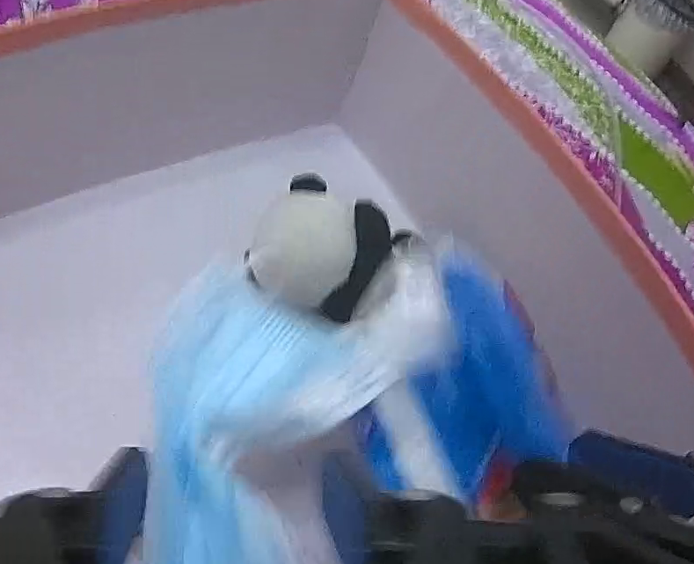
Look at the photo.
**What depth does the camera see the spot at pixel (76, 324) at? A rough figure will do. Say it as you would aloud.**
two hundred ninety-one millimetres

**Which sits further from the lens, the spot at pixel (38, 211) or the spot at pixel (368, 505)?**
the spot at pixel (38, 211)

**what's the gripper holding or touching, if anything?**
looks like a light blue and white pleated cloth or mask

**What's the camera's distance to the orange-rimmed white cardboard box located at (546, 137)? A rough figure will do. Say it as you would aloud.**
two hundred eighty-seven millimetres

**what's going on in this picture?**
a blurry wrist-camera view of a gripper over a white box with an orange rim, with a black and white panda toy, some light blue and white pleated material and a bright blue item inside.

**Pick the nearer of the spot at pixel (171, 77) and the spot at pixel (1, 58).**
the spot at pixel (1, 58)

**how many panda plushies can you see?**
there's one panda plushie.

